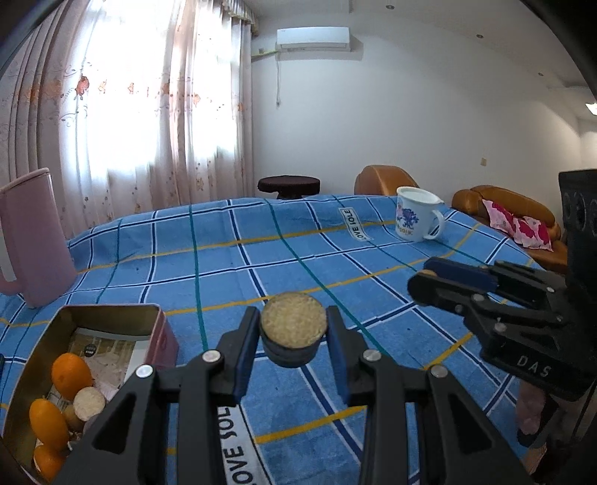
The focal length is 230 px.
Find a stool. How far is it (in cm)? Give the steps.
Position in the image: (289, 185)
Edge pixels: (257, 187), (319, 187)
Size in pixels = 319 - 257 = 62 px
True size ≈ 58.7 cm
Distance from the camera = focal length × true size / size in pixels = 230 × 58.7 / 62 = 217.8 cm
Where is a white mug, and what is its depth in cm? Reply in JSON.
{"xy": [417, 206], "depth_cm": 38.9}
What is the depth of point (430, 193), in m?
0.427
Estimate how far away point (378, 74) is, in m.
1.773
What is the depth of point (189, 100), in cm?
120.1
